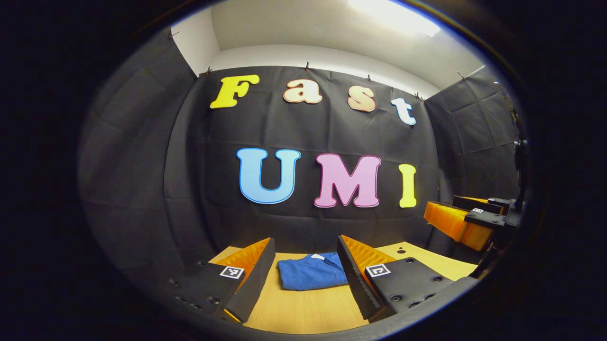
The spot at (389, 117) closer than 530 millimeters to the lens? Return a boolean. false
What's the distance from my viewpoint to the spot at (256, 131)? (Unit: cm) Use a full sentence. In this image, the depth of the spot at (256, 131) is roughly 74.3 centimeters.
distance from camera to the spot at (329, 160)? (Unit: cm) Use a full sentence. The camera is separated from the spot at (329, 160) by 75.7 centimeters.
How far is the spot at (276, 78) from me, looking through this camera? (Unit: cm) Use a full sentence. The spot at (276, 78) appears at a camera distance of 76.5 centimeters.
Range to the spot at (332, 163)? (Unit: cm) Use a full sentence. The estimated depth of the spot at (332, 163) from the camera is 75.7 centimeters.
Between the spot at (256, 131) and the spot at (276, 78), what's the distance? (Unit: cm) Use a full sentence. In the real scene, the spot at (256, 131) and the spot at (276, 78) are separated by 44.1 centimeters, point to point.
